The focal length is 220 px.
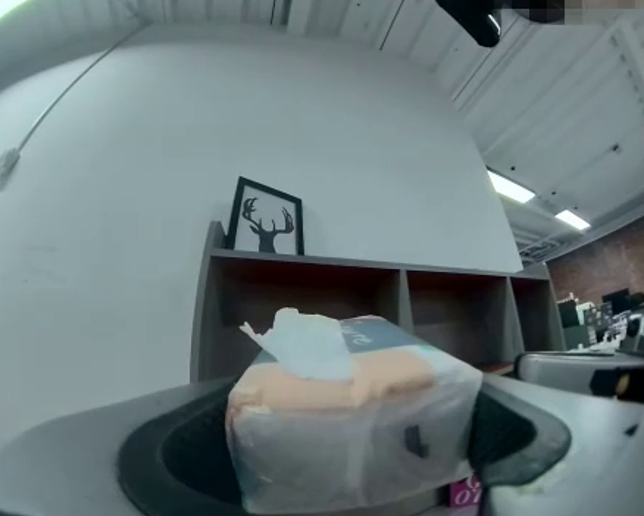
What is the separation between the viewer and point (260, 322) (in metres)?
0.403

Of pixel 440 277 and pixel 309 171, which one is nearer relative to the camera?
pixel 440 277

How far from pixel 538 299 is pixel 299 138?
0.900 m

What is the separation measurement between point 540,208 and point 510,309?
131.72 inches

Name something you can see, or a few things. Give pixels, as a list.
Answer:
- clear-wrapped peach-and-blue tissue pack (352, 425)

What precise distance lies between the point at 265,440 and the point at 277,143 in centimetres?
67.5

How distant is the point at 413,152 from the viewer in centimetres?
73.5

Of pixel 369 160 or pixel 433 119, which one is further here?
pixel 433 119

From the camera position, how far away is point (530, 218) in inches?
105.66

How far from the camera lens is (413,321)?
474mm

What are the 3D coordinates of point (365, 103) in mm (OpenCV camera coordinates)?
(163, -639, 798)

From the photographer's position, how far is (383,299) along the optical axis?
1.341 ft

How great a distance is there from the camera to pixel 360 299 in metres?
0.461

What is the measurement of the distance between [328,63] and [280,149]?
0.725 metres

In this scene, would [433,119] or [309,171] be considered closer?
[309,171]

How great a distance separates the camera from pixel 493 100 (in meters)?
1.309

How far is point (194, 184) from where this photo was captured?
500 millimetres

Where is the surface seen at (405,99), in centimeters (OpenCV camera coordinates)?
(38.5, -78.6, 90.7)
